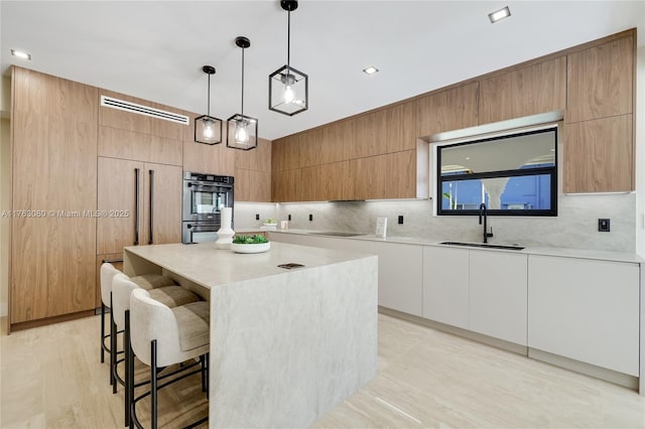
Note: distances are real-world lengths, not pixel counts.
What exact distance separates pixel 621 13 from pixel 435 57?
123 centimetres

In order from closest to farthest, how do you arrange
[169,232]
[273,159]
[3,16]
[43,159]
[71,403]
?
[71,403] → [3,16] → [43,159] → [169,232] → [273,159]

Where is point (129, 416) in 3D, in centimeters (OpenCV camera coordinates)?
(-107, 112, 163)

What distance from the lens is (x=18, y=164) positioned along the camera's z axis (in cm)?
295

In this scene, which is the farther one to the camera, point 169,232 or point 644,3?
point 169,232

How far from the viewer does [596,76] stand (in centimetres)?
241

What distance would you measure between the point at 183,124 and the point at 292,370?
3.84 m

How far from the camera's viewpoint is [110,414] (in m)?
1.77

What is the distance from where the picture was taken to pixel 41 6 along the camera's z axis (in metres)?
2.09

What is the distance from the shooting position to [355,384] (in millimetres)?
1992

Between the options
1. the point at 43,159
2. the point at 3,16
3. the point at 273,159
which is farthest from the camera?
the point at 273,159

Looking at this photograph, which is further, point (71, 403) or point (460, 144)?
point (460, 144)

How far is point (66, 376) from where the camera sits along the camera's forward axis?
2.16 metres

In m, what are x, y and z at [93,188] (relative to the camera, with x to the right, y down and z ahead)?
(-2.67, -0.30, 3.42)

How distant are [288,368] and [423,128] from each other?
3.01m

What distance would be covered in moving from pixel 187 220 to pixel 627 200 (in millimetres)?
4825

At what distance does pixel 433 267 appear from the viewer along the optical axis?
3064 millimetres

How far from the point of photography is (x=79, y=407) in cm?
183

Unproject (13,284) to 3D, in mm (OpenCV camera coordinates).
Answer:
(-3109, 705, 2951)

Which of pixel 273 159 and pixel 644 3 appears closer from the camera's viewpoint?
pixel 644 3

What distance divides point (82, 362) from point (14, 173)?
6.70ft

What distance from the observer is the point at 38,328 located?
10.1ft

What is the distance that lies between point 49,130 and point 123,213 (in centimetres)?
112
